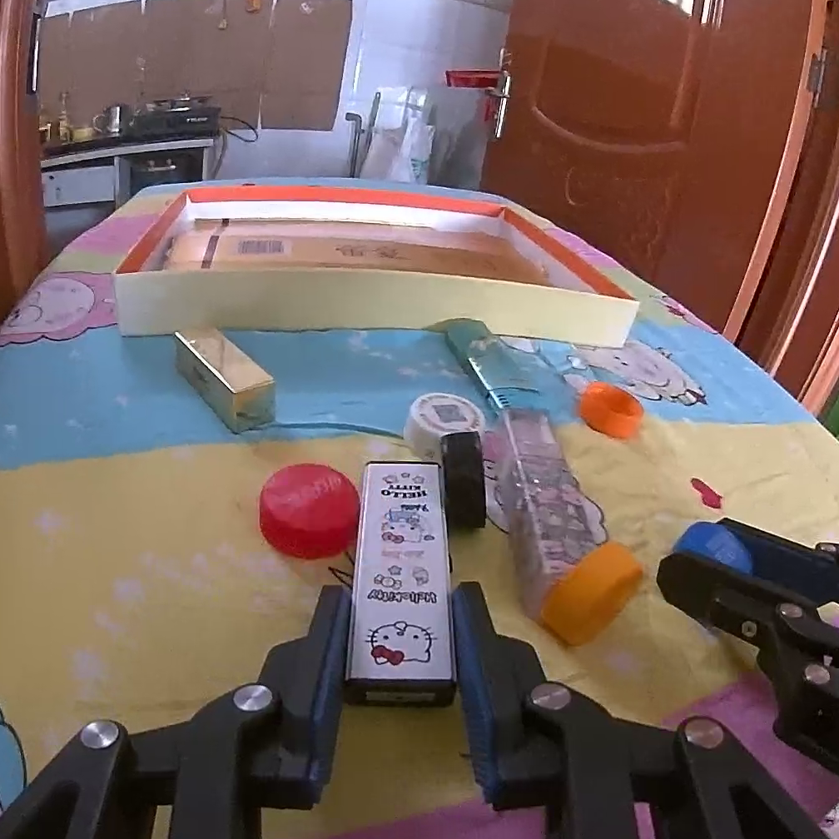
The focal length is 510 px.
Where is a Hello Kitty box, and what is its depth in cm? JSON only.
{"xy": [402, 582], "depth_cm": 12.1}
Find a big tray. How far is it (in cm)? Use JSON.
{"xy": [367, 303], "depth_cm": 24.8}
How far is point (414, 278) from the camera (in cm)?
24.4
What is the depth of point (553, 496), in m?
0.152
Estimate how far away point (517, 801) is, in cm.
6.4
